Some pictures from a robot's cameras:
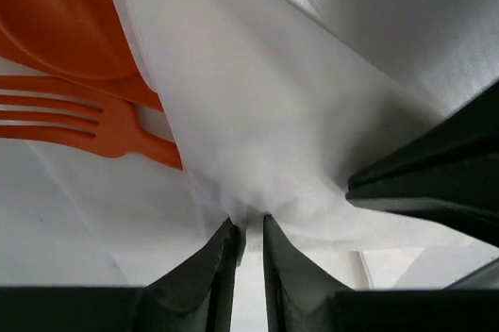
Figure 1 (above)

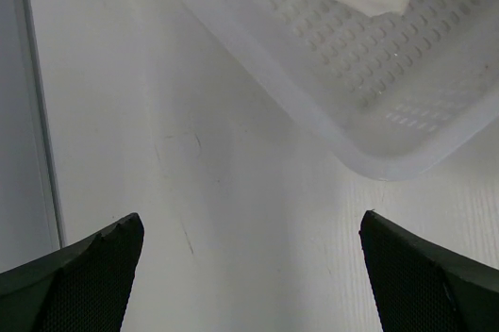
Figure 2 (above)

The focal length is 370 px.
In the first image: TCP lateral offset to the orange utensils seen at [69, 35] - left by 4 cm
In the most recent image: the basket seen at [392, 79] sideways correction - right by 12 cm
